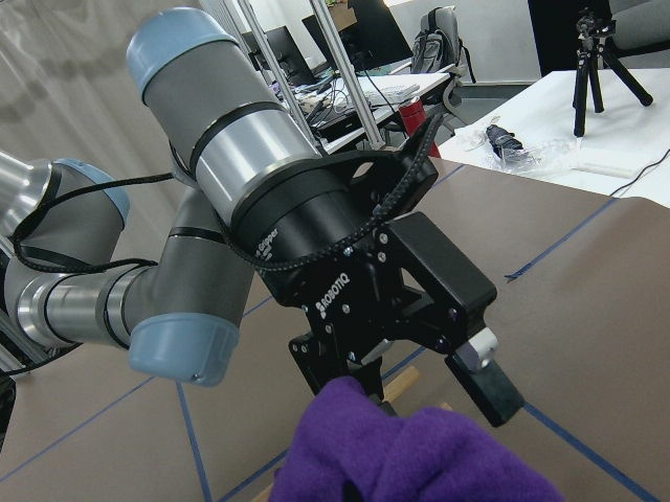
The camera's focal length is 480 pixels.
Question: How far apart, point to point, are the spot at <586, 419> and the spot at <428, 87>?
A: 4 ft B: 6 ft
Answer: B

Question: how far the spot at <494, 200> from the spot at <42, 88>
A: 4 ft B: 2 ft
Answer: A

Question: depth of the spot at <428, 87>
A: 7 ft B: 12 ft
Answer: A

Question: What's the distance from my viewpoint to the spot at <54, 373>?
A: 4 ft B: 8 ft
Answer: A

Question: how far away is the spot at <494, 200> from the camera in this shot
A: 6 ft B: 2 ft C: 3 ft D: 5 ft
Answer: C

